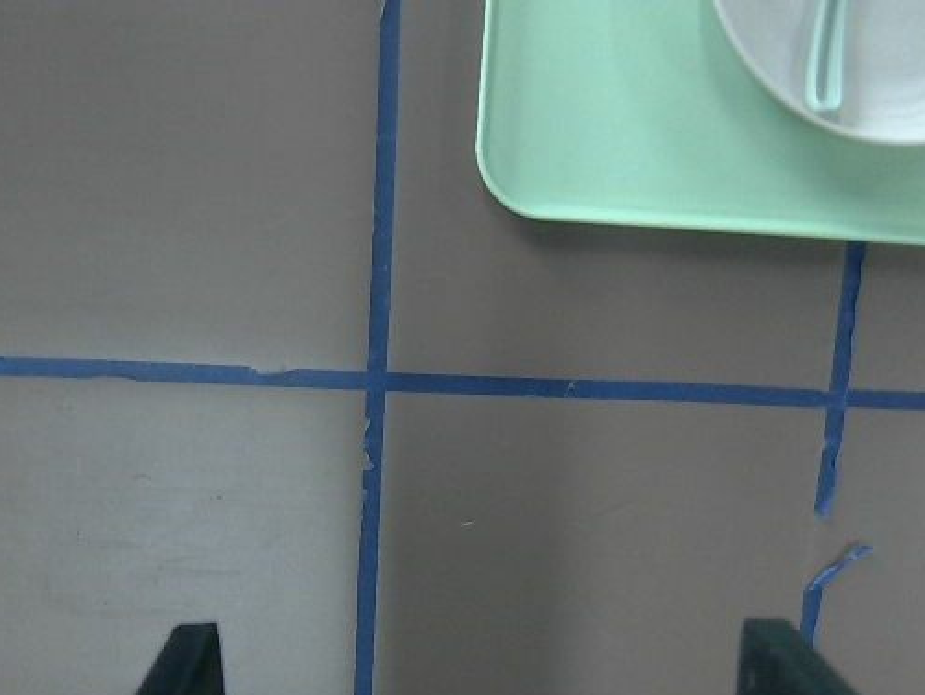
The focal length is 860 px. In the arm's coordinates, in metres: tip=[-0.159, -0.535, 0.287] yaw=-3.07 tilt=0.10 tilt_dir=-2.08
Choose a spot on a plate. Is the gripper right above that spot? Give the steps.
Plate: pixel (914, 82)
Where the gripper would land: (422, 443)
Error right in the image ≈ 0.244 m
Error up in the image ≈ 0.177 m
Image right, in the arm's axes = (cos(yaw), sin(yaw)) = (cos(-3.07), sin(-3.07)) = (-0.997, -0.072)
Image up, in the arm's axes = (-sin(yaw), cos(yaw)) = (0.072, -0.997)
Move = error right × image right + error up × image up = 0.244 × (-0.997, -0.072) + 0.177 × (0.072, -0.997) = (-0.231, -0.194) m
Target = tip + move = (-0.159, -0.535) + (-0.231, -0.194) = (-0.390, -0.729) m
Length of the move = √((-0.231)² + (-0.194)²) = 0.302 m
Lined up (within 0.02 m)? 0.302 ≥ 0.02, so no
